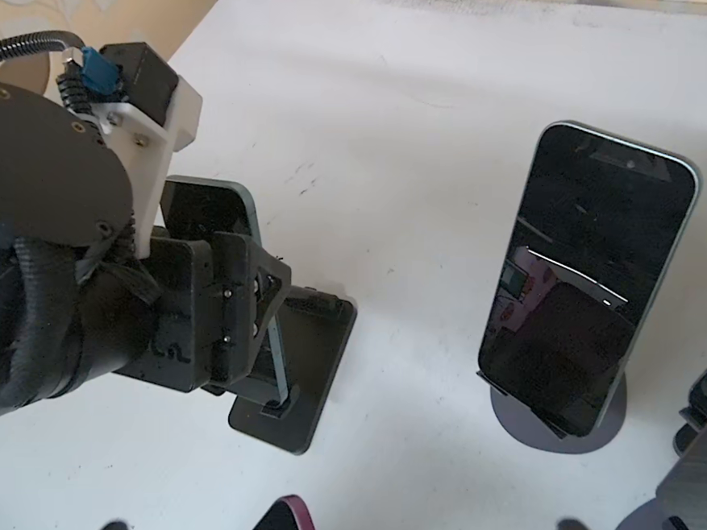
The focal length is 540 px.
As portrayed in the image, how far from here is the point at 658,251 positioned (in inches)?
9.51

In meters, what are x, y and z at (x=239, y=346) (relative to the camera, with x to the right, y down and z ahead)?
(-0.056, 0.037, 0.269)

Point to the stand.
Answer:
(294, 375)

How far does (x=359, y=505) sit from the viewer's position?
366 millimetres

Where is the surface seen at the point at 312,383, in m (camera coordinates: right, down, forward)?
(-0.031, 0.082, 0.412)

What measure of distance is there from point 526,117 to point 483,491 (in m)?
0.291

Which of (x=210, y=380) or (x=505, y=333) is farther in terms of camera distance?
(x=505, y=333)

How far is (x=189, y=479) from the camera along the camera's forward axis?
1.355 feet

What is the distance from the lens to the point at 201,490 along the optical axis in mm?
406

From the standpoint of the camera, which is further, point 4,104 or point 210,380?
point 210,380

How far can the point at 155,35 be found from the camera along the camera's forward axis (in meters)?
0.737

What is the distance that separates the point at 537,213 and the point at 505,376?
0.300 ft

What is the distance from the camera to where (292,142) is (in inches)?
21.82

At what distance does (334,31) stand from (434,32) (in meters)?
0.124

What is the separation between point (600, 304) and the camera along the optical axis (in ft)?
0.867

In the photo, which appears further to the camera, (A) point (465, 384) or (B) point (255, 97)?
(B) point (255, 97)

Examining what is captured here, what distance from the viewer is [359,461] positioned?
1.243 ft

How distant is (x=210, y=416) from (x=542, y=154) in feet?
1.024
